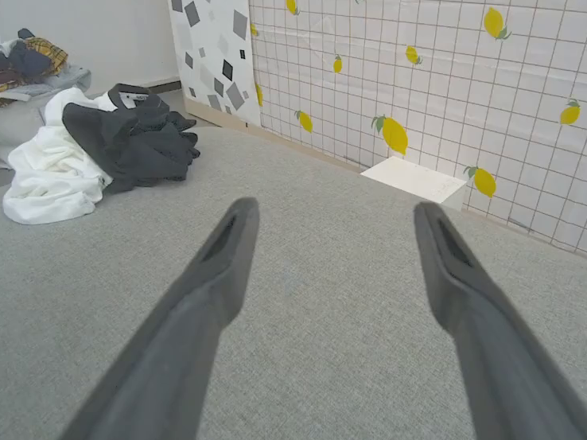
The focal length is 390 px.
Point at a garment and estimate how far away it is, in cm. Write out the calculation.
Pixel: (75, 160)
Edges: (56, 221), (59, 92)
Span in pixels = sqrt((59 - 56)^2 + (221 - 92)^2) = 129 px
Actual span: about 15.1 cm
Distance = focal length * actual span / span in pixels = 390 * 15.1 / 129 = 45.7 cm
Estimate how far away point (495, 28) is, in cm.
74.8
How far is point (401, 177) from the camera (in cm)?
92.5
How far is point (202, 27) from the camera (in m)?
1.405
